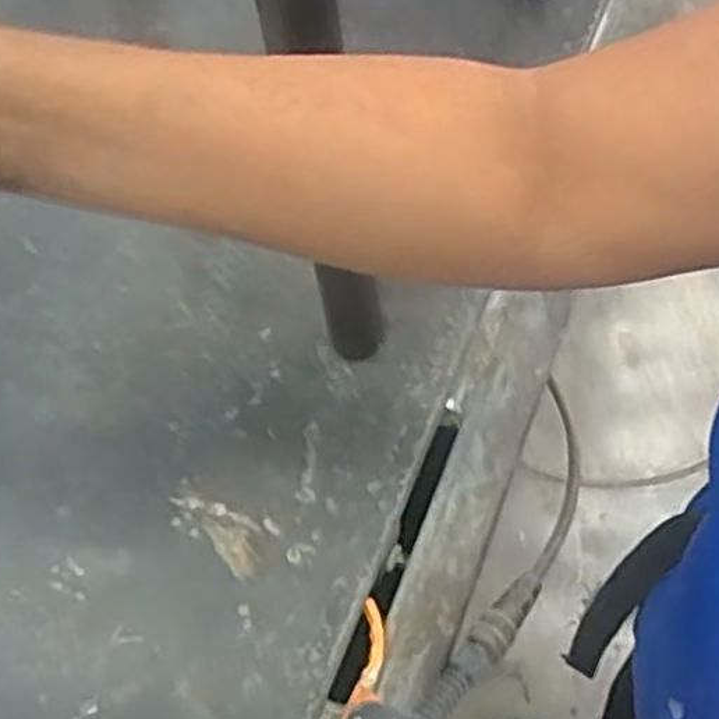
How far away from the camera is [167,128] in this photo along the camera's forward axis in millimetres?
309

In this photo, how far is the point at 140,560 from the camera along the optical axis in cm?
64.0

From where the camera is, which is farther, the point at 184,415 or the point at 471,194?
the point at 184,415

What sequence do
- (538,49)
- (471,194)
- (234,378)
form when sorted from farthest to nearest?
(538,49) → (234,378) → (471,194)

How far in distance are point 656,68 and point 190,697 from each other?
0.47 meters

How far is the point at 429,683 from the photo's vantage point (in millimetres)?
596

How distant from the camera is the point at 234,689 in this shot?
23.41 inches

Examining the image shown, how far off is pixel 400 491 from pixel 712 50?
1.382 ft

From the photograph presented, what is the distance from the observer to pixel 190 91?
0.31 metres

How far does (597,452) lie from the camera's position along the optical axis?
4.758 feet

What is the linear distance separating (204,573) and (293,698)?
10.3 cm

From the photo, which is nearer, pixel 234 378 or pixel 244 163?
pixel 244 163

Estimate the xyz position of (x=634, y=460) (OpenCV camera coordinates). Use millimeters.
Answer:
(432, 159, 1451)

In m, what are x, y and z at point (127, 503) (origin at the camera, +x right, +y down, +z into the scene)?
(-0.158, 0.099, 0.657)

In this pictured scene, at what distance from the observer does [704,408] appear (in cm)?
145.4

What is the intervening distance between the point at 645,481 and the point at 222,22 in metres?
0.89

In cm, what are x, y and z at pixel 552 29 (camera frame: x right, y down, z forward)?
(17.7, -30.2, 86.4)

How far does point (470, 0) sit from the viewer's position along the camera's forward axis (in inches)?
35.09

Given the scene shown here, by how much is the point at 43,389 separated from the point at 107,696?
23.1cm

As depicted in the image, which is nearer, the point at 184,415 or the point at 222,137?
the point at 222,137

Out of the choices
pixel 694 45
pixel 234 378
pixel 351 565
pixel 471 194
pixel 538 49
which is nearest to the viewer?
pixel 694 45

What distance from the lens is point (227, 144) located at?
311mm

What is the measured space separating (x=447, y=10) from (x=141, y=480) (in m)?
0.52
